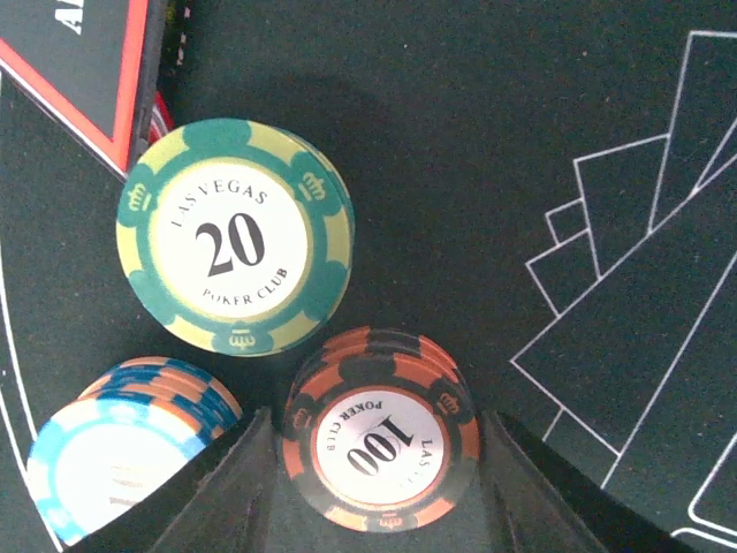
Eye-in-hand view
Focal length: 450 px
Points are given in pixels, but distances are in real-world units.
As the crow flies, the spot at column 220, row 42 to the spot at column 703, row 168 is 4 in.
The distance from the camera to the spot at column 220, row 42 comes out to 3 in.
The image puts the spot at column 483, row 451 at a depth of 4 in.
Relative to the camera, the spot at column 335, row 366 sits at a depth of 3 in.
Going straight from the spot at column 335, row 366 to the spot at column 418, row 529 covers 2 in.
Ranking the spot at column 703, row 168 and the spot at column 418, row 529 by depth, the farther comes out as the spot at column 418, row 529.
